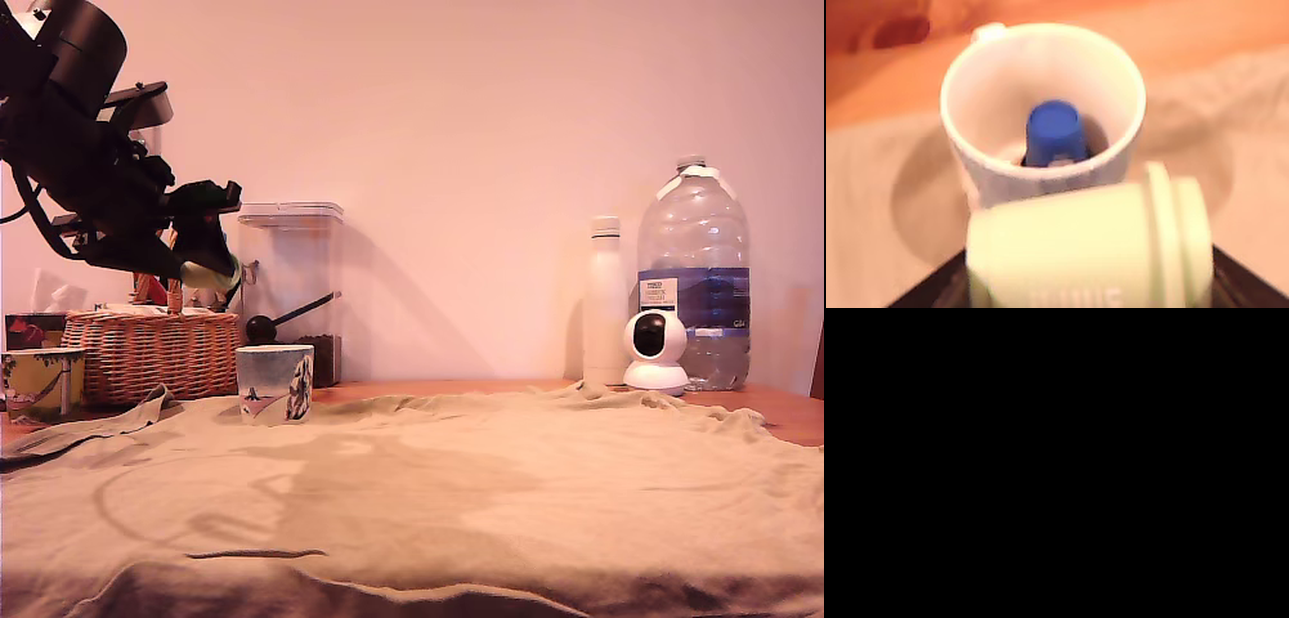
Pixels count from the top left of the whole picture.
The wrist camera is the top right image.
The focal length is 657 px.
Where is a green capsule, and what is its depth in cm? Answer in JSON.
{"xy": [1092, 262], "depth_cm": 10.9}
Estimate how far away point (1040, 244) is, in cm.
11.3
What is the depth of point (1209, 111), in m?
0.350
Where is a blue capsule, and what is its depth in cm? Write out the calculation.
Pixel: (1056, 133)
Opposite edges: (1027, 137), (1084, 127)
Size in the image = sqrt((1084 - 1027)**2 + (137 - 127)**2) = 58 px
Actual size ~ 2.6 cm
Distance = focal length * actual size / size in the image = 657 * 2.6 / 58 = 29.5 cm
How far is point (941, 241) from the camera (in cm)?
30.3
